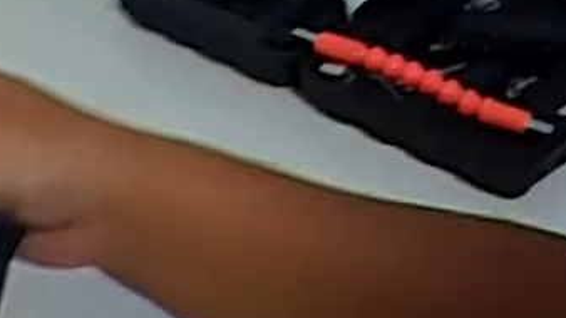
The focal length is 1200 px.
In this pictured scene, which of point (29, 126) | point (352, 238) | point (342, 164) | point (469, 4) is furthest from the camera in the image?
point (469, 4)

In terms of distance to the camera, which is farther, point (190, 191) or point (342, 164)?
point (342, 164)

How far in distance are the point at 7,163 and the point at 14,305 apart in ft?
0.58

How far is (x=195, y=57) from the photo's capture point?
2.781 feet

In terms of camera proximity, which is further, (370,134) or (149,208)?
(370,134)

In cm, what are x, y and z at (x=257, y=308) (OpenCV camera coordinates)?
(-1.0, 5.6, 44.6)

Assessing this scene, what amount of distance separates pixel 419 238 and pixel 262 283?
6.3cm

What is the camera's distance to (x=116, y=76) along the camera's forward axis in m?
0.86

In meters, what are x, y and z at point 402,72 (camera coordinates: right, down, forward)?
(0.074, -0.054, 0.756)

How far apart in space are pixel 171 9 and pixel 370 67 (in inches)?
6.77

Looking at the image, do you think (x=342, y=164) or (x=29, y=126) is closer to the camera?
(x=29, y=126)

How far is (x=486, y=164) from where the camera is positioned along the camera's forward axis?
0.73 m

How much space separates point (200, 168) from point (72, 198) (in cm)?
5.0

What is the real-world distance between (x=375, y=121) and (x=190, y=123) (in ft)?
0.49

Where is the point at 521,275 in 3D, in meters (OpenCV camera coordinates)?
(0.090, 0.044, 0.467)

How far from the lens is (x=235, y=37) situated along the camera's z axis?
0.84 meters

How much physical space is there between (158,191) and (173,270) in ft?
0.10

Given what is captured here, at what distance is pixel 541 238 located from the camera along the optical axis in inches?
18.77

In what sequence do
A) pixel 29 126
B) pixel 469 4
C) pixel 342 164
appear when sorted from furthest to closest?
pixel 469 4 > pixel 342 164 > pixel 29 126

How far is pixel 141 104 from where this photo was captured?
2.829 ft

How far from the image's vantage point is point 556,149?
28.57 inches

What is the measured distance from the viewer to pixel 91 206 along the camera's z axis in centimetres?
41.5

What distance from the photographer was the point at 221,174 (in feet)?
1.44
